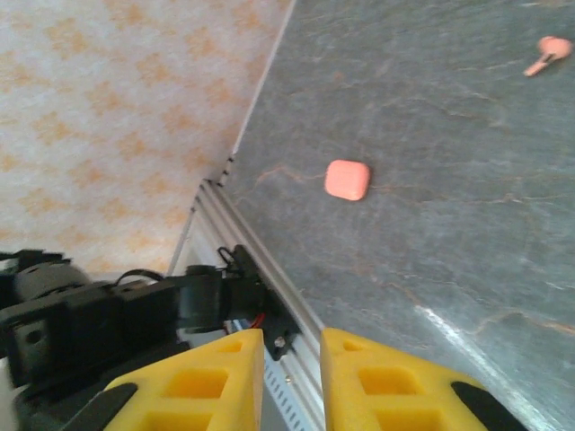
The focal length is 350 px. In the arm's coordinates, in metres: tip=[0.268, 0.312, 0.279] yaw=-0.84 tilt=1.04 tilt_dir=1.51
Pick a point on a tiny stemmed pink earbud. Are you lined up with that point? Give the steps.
Tiny stemmed pink earbud: at (555, 48)
Spot straight below the gripper: (562, 305)
Error right in the image ≈ 0.025 m
Error up in the image ≈ 0.194 m
Image right, in the arm's axes = (cos(yaw), sin(yaw)) = (cos(-0.84), sin(-0.84)) = (0.667, -0.745)
Image up, in the arm's axes = (-sin(yaw), cos(yaw)) = (0.745, 0.667)
Move = error right × image right + error up × image up = 0.025 × (0.667, -0.745) + 0.194 × (0.745, 0.667) = (0.161, 0.111) m
New position = tip + move = (0.268, 0.312) + (0.161, 0.111) = (0.429, 0.423) m
Length of the move = √(0.161² + 0.111²) = 0.196 m
Lined up (within 0.02 m)? 0.196 ≥ 0.02, so no
